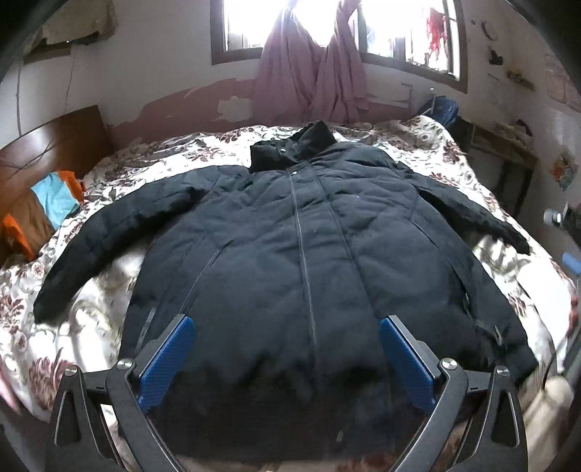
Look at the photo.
Query: Could you figure out which of the surface at (x=374, y=126) and the surface at (x=299, y=223) is farther away?
Result: The surface at (x=374, y=126)
Query: Could you figure out which of the surface at (x=166, y=134) and the surface at (x=299, y=355) is farther away?
Result: The surface at (x=166, y=134)
Query: Could you figure out which of the surface at (x=258, y=401) and the surface at (x=234, y=266) is farther away?
Result: The surface at (x=234, y=266)
Query: Distance, the surface at (x=374, y=126) to the surface at (x=258, y=401)? I need it in mm.
Result: 1430 millimetres
Query: What's the camera's distance to the surface at (x=137, y=323)? I need it in mm.
Result: 211 millimetres
Query: How far is the surface at (x=137, y=323) away from the surface at (x=299, y=355)? I need it in mm.
Result: 190 millimetres
